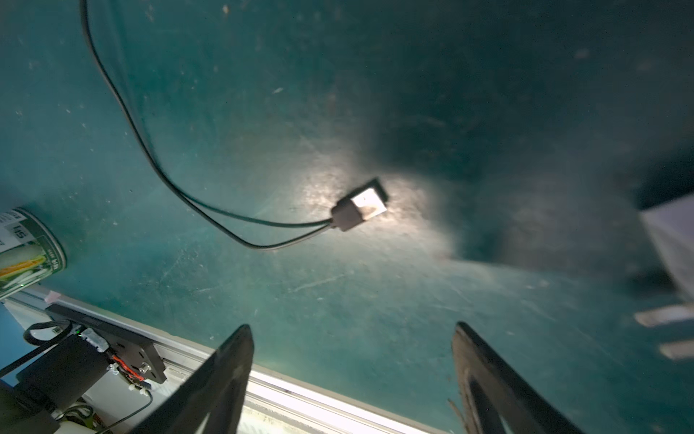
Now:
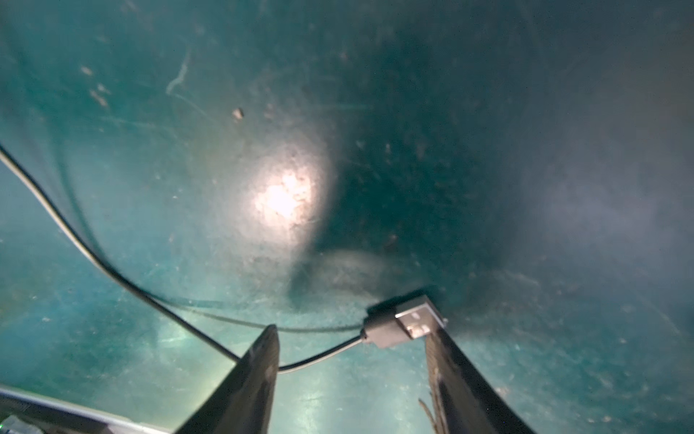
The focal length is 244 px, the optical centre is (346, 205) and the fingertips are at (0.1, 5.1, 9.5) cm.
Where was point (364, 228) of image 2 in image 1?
[312, 93]
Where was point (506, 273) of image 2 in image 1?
[418, 118]
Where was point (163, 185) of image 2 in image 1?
[186, 78]
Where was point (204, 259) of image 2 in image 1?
[213, 142]
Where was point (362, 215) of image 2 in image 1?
[308, 79]
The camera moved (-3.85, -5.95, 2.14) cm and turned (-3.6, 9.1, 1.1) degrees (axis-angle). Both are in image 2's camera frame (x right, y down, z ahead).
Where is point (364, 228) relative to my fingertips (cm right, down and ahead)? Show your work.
Same point in image 1: (312, 93)
Lens distortion: small
With the camera's turn undone = (312, 93) rotated by (3.6, -9.1, -1.1) degrees = (267, 70)
Disparity in y = 70 - 228 = -158 px
Pixels from centre = 70 - 205 = -135 px
Depth = (focal length * move down - pixels from centre * move ahead) / disparity = (244 * (-5.95) - (-135) * 2.14) / (-158) = (-1451.8 - (-288.9)) / (-158) = -1162.9 / (-158) = 7.4 cm
Right of the camera = (x - centre x) * depth / focal length = (364 - 346) * 7.4 / 244 = 0.5 cm
Down from the camera = (y - centre y) * depth / focal length = (228 - 205) * 7.4 / 244 = 0.7 cm
Offset = (right, down, depth) - fingertips = (0.5, 0.7, 7.4) - (0.1, 5.1, 9.5) = (0.4, -4.4, -2.1) cm
Between the fingers? no
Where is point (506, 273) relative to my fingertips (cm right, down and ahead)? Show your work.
Same point in image 1: (418, 118)
Lens distortion: small
With the camera's turn undone = (418, 118) rotated by (3.6, -9.1, -1.1) degrees = (377, 102)
Disparity in y = 102 - 273 = -171 px
Pixels from centre = 102 - 205 = -103 px
Depth = (focal length * move down - pixels from centre * move ahead) / disparity = (244 * (-5.95) - (-103) * 2.14) / (-171) = (-1451.8 - (-220.42)) / (-171) = -1231.38 / (-171) = 7.2 cm
Right of the camera = (x - centre x) * depth / focal length = (506 - 346) * 7.2 / 244 = 4.7 cm
Down from the camera = (y - centre y) * depth / focal length = (273 - 205) * 7.2 / 244 = 2.0 cm
Offset = (right, down, depth) - fingertips = (4.7, 2.0, 7.2) - (0.1, 5.1, 9.5) = (4.6, -3.1, -2.3) cm
Between the fingers? no
